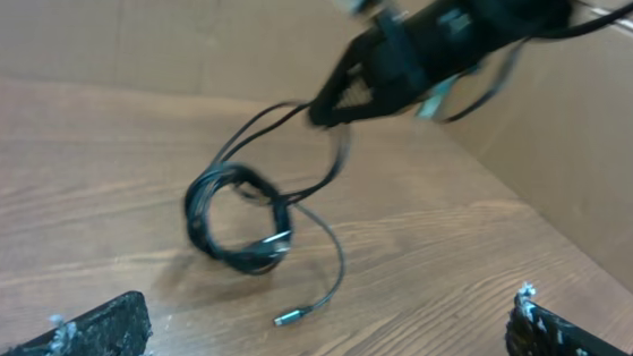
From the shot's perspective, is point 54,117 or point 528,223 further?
point 528,223

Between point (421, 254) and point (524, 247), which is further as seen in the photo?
point (524, 247)

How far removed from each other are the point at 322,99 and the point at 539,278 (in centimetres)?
61.2

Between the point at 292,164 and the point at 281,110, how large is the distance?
203 mm

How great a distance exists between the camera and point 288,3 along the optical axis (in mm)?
710

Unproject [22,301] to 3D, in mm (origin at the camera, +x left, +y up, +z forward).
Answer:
(260, -109, 333)

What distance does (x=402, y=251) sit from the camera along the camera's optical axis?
0.586 metres

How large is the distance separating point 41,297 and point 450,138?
1.028m

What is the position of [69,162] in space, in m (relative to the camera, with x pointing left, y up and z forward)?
(0.313, 0.019, 0.479)

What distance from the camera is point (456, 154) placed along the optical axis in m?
1.017

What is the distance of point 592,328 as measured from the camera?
615 mm

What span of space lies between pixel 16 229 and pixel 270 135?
1.380 ft

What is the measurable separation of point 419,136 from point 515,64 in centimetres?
31.1

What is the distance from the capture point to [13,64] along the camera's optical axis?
1.871 ft

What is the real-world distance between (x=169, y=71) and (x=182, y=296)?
454 mm

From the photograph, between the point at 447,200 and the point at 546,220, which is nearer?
the point at 447,200

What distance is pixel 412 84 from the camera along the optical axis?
0.841ft

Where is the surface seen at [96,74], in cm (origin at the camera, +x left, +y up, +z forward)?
(36.7, 17.4, 63.2)

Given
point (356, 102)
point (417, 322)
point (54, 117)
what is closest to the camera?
point (356, 102)

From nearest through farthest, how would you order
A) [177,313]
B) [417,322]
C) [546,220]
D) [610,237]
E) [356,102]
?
[356,102] → [177,313] → [417,322] → [610,237] → [546,220]

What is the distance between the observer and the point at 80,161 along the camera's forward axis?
48.7cm

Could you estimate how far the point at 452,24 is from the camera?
25.3 centimetres

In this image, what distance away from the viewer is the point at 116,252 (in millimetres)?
403
